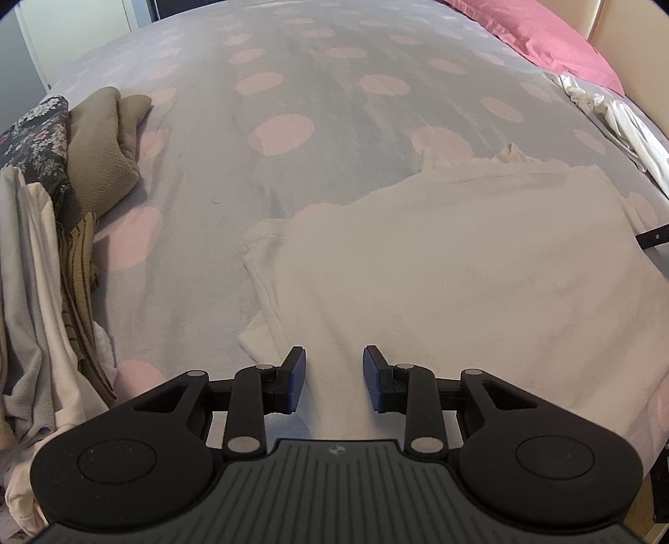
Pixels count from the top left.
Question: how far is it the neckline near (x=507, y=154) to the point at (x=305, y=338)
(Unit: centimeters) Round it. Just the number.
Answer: 31

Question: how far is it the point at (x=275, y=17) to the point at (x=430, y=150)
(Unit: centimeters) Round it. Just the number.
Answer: 71

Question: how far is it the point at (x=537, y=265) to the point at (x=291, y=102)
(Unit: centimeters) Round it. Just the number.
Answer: 34

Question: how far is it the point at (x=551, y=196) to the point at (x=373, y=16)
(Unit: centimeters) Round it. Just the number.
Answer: 72

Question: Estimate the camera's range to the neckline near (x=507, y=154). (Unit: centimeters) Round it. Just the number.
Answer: 30

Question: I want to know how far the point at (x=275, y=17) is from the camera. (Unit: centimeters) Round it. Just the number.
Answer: 61

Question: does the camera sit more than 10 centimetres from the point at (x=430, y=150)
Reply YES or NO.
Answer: YES

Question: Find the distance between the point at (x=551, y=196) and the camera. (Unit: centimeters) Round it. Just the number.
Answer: 28

